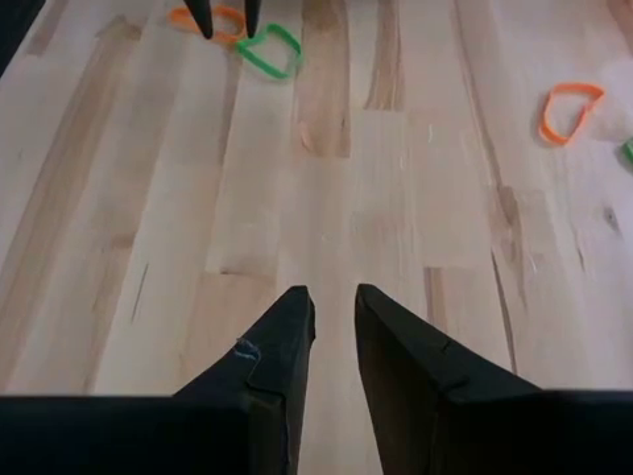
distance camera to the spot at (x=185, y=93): 324 mm
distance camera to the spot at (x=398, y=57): 356 mm
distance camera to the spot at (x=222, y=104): 320 mm
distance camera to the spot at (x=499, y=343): 241 mm
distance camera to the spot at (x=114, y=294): 242 mm
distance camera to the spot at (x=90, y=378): 219 mm
